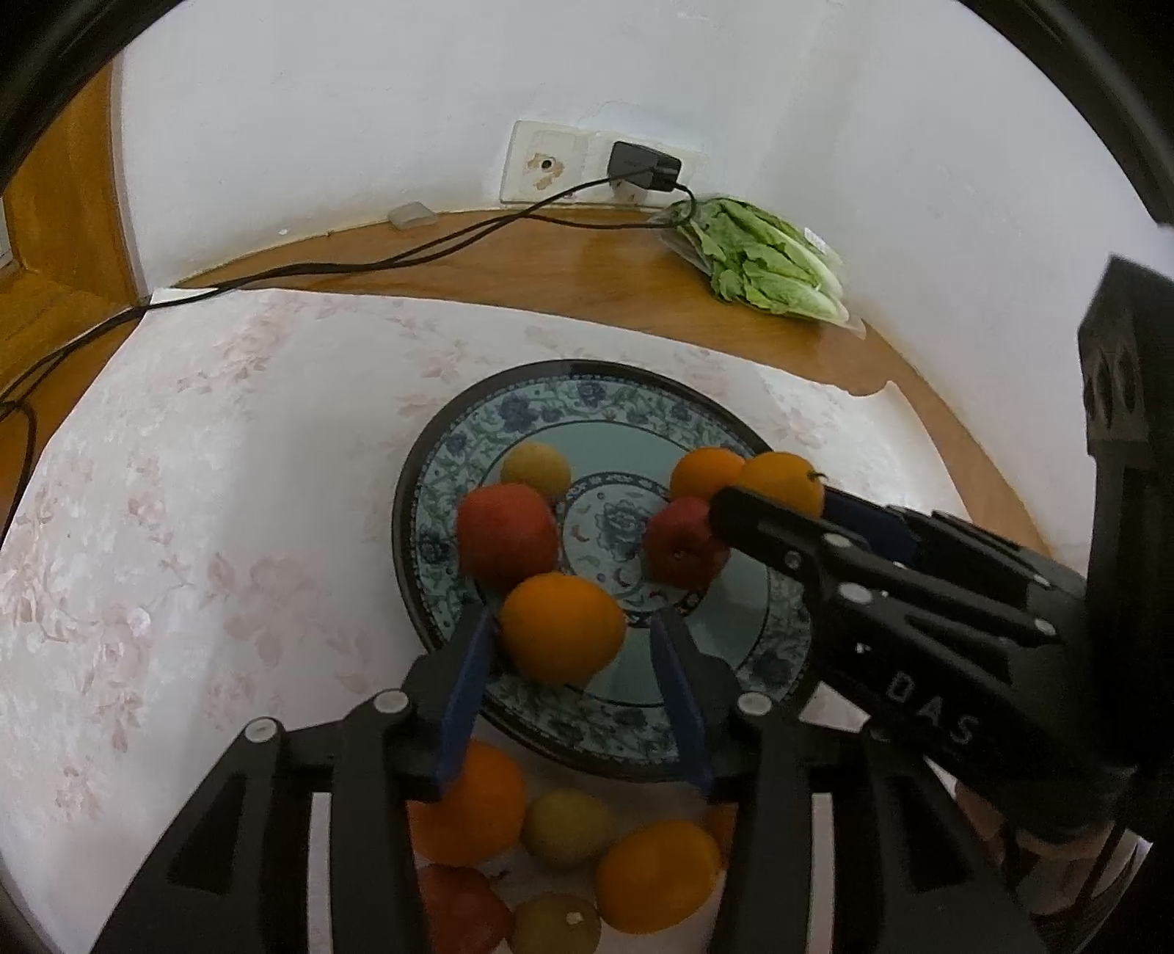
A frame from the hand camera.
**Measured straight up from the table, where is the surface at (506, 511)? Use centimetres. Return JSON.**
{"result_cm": 3.1}

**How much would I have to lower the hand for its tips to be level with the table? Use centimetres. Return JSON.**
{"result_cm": 1.7}

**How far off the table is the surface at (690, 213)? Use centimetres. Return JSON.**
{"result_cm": 5.4}

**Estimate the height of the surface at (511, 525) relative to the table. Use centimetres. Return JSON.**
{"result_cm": 3.0}

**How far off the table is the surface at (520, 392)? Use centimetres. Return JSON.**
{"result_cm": 1.5}

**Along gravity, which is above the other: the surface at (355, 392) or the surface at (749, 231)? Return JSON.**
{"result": "surface at (749, 231)"}

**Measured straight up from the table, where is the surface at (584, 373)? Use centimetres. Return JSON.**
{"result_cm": 1.8}

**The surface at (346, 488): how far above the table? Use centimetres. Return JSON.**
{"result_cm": 0.0}

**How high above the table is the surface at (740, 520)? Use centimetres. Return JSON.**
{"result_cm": 4.8}

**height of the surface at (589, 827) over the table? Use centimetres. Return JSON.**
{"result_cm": 1.7}

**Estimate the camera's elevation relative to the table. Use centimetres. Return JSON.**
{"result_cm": 13.9}

